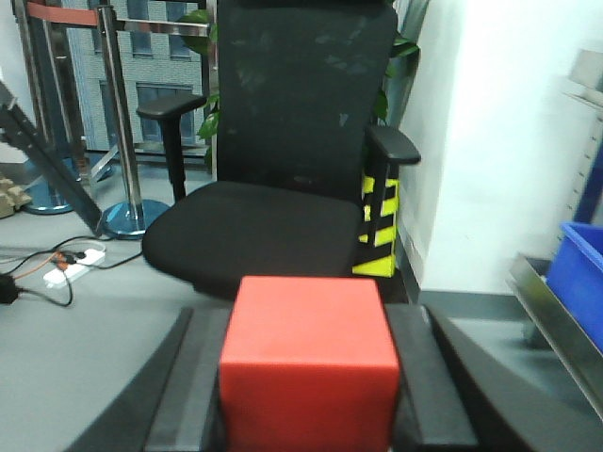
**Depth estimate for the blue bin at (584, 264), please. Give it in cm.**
roughly 102.9 centimeters

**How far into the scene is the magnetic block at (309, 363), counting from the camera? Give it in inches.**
roughly 3.1 inches

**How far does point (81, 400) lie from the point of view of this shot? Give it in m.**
roughly 1.159 meters

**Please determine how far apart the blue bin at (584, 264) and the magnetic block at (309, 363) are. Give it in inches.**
roughly 44.7 inches

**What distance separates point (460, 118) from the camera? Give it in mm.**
roughly 1280 millimeters

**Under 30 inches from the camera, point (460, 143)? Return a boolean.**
false

